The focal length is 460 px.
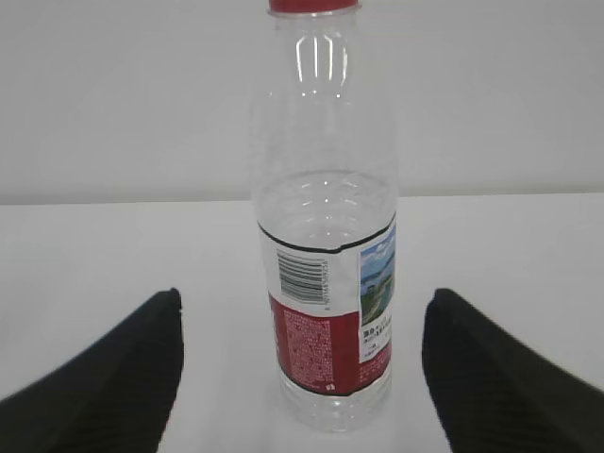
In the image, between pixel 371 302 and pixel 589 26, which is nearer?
pixel 371 302

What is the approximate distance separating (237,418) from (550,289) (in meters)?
0.227

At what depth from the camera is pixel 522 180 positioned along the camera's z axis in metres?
0.440

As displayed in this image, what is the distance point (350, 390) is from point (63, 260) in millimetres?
279

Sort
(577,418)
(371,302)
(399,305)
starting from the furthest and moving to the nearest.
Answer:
1. (399,305)
2. (371,302)
3. (577,418)

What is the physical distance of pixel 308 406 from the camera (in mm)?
240

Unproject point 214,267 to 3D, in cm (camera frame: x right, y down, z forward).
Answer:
(-7.1, 4.6, 36.8)

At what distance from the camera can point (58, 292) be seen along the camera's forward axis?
355 millimetres

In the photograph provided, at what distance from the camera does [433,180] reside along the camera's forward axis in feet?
1.463

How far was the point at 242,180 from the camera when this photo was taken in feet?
1.510

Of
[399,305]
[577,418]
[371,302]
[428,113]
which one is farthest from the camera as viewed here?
[428,113]

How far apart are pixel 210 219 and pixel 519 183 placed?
29.3 cm

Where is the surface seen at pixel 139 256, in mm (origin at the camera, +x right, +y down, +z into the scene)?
(-137, 39, 387)

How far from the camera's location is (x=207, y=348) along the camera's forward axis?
29.9 centimetres

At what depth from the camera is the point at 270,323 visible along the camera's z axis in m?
0.314

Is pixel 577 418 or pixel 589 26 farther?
pixel 589 26

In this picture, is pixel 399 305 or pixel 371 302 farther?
pixel 399 305

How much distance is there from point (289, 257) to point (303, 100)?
6.3 centimetres

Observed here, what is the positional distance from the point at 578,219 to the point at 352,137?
202mm

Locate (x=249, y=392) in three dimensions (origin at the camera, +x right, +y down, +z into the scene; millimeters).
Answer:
(-32, 106, 269)

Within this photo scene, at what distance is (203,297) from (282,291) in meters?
0.156

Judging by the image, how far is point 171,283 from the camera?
35.6 centimetres

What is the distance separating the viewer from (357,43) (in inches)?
15.00
